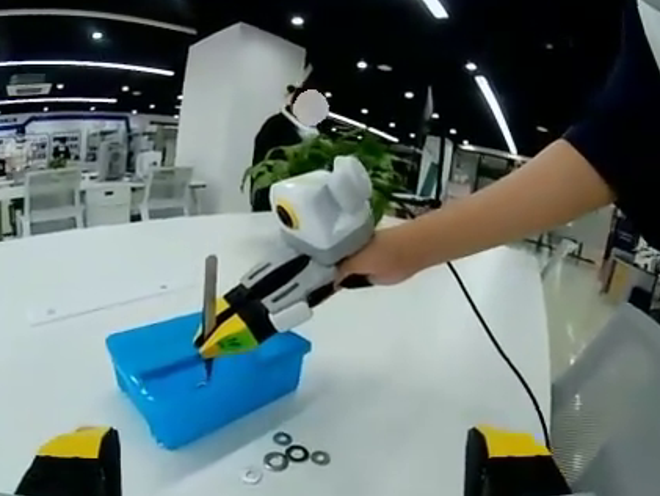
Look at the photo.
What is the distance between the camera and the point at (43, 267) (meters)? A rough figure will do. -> 0.49 meters
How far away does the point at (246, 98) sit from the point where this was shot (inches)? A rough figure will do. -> 123 inches
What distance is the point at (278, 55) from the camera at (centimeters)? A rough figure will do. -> 332 centimeters
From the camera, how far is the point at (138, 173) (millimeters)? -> 3077 millimeters
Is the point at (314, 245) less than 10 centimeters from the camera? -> no
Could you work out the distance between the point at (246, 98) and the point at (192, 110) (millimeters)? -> 716 millimeters
